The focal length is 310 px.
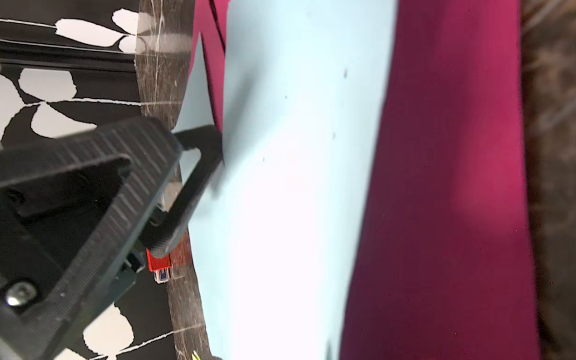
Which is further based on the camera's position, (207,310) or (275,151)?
(207,310)

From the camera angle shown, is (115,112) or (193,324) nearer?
(193,324)

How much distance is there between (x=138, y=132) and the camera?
0.108 m

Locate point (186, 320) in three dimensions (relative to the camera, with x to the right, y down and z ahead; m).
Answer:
(-0.138, 0.183, 0.448)

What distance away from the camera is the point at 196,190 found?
170 mm

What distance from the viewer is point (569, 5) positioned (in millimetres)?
44

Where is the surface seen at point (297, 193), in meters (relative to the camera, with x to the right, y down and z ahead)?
(0.004, 0.004, 0.106)

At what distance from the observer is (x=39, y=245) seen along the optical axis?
11.6 cm

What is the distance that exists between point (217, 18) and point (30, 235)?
0.408ft

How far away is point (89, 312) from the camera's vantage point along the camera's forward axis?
0.368 feet

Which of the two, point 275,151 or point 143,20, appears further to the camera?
point 143,20

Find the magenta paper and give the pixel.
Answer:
(439, 197)

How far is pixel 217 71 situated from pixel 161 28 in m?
0.207

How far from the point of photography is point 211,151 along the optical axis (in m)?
0.167

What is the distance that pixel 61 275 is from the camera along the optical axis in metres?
0.115

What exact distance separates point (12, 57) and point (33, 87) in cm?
5.0

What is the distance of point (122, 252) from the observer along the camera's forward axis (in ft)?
0.362

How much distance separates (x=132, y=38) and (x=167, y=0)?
35.0 cm
